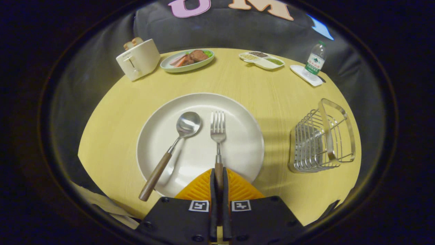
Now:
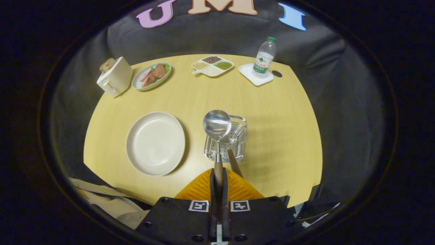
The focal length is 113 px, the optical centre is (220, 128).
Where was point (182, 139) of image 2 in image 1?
[255, 140]
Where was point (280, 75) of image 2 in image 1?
[324, 81]
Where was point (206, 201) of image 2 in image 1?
on the gripper
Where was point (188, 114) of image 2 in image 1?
[251, 105]
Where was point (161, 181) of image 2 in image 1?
hidden
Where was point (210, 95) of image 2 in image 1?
[272, 87]
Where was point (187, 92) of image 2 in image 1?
[242, 80]
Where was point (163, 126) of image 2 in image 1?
[213, 117]
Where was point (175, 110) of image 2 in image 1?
[229, 98]
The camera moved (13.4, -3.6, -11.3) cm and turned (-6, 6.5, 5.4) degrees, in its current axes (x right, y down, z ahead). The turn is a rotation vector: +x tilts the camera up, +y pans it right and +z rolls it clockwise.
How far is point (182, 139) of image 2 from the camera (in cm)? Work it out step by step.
Match in image 1: (255, 140)
Lens distortion: small
With the camera's turn undone = (255, 140) rotated by (6, -6.5, -5.4) degrees = (242, 125)
Disparity in x = 242 - 182 = 60 px
Pixels from centre = 242 - 220 = 22 px
Depth = (focal length * move right - pixels from centre * move ahead) / disparity = (113 * 13.4 - 22 * (-11.3)) / 60 = (1514.2 - (-248.6)) / 60 = 1762.8 / 60 = 29.4 cm
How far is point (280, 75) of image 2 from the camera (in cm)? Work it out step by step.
Match in image 1: (324, 81)
Lens distortion: too large to triangulate
Estimated depth ~ 43.8 cm
